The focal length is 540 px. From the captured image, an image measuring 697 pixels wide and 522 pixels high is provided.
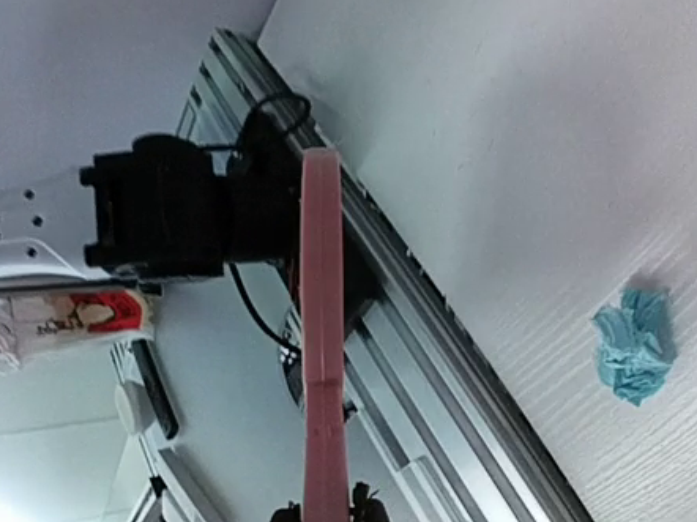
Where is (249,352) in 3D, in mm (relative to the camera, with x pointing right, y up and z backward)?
(-88, -82, -474)

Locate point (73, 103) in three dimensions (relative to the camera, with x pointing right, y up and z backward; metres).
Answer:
(-0.248, 0.143, -0.433)

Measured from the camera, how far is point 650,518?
0.707ft

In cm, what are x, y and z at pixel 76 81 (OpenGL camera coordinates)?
(-23.9, 15.8, -41.8)

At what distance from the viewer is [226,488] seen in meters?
0.53

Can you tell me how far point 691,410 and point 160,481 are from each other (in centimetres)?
63.5

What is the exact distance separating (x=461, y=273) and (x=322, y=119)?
6.51 inches

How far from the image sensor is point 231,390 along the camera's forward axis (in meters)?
0.51

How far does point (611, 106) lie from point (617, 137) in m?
0.02

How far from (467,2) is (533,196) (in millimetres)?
121

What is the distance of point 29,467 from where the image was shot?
1474 millimetres

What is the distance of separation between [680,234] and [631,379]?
2.64 inches

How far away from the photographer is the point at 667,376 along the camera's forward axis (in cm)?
21.3

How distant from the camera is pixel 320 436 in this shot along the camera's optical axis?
0.10 metres

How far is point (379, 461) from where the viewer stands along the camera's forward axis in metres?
0.35

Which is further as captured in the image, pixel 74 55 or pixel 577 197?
pixel 74 55

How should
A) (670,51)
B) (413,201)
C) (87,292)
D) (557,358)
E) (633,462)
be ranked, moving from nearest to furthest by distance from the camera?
(670,51) < (633,462) < (557,358) < (413,201) < (87,292)

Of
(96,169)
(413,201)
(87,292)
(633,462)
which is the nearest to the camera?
(633,462)

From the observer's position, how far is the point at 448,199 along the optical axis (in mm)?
308

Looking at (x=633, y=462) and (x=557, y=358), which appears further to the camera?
(x=557, y=358)

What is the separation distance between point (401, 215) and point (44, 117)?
0.34 meters

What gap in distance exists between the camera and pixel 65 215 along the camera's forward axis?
28.4 cm
